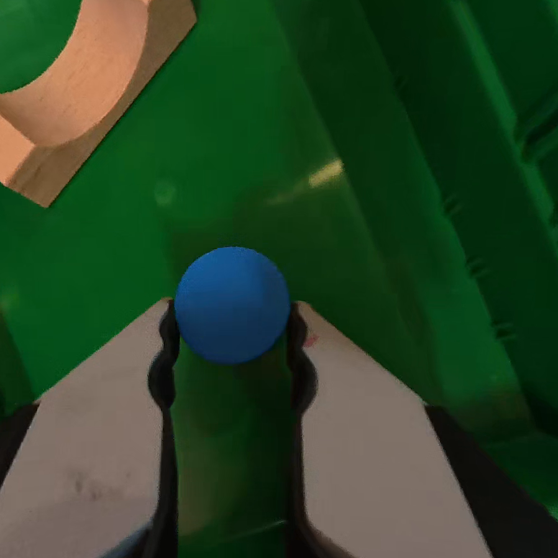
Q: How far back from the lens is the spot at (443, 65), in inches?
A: 6.3 in.
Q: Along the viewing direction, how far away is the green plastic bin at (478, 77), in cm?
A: 14.5 cm.
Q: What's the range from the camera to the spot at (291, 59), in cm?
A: 19.9 cm.
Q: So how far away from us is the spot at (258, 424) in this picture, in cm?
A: 18.1 cm.
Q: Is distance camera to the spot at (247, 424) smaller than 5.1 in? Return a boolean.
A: False
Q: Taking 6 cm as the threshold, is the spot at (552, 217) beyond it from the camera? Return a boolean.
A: True
